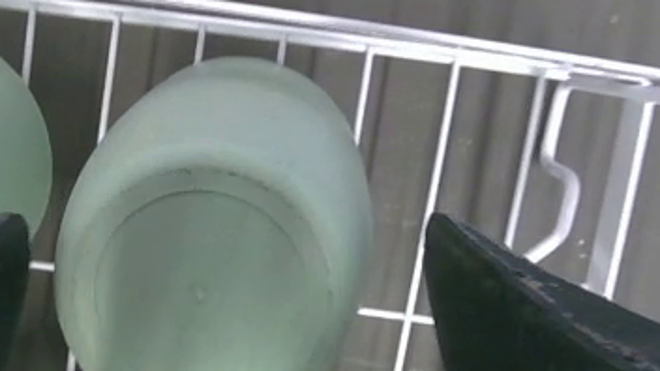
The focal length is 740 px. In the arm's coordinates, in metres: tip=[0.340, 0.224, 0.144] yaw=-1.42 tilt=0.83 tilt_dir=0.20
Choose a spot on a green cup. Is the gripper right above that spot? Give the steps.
Green cup: at (216, 244)
Going straight down, the gripper lands at: (225, 229)
Error right in the image ~ 0.000 m
Error up in the image ~ 0.001 m
Image right, in the arm's axes = (cos(yaw), sin(yaw)) = (cos(-1.42), sin(-1.42)) = (0.150, -0.989)
Image up, in the arm's axes = (-sin(yaw), cos(yaw)) = (0.989, 0.150)
Move = error right * image right + error up * image up = 0.000 * (0.150, -0.989) + 0.001 * (0.989, 0.150) = (0.001, 0.000) m
Target = tip + move = (0.340, 0.224) + (0.001, 0.000) = (0.341, 0.224) m
Distance to move = sqrt(0.001**2 + 0.000**2) = 0.001 m
Lined up (within 0.02 m)? 0.001 < 0.02, so yes
